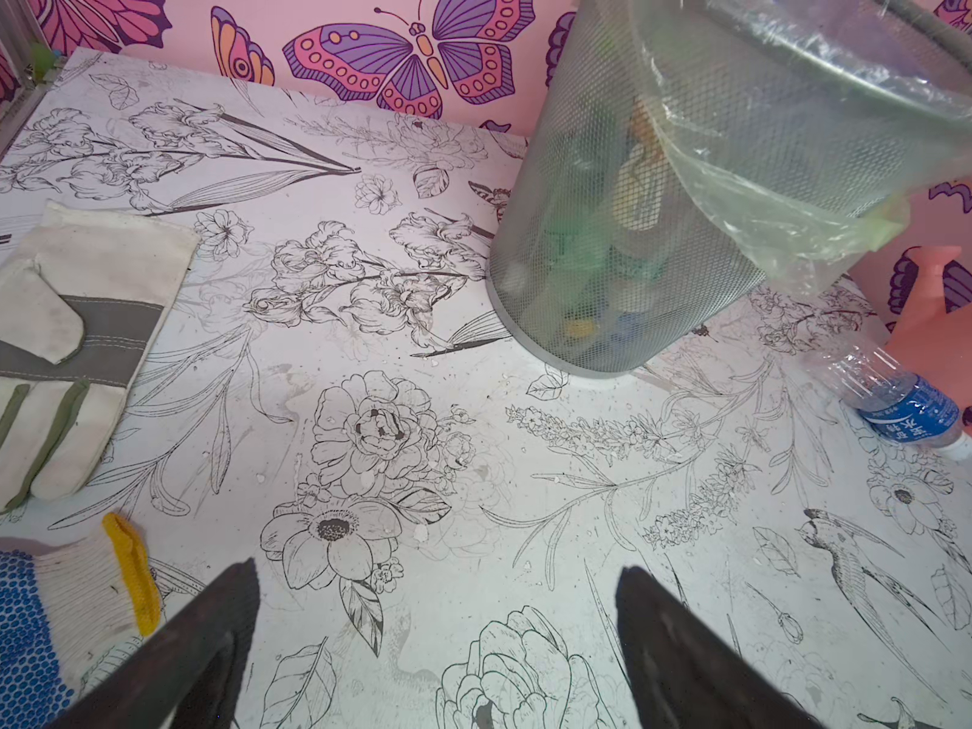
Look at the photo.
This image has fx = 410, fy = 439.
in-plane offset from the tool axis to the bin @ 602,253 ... Right 4.8 inches, up 0.6 inches.
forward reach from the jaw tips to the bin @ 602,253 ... 9.6 inches.
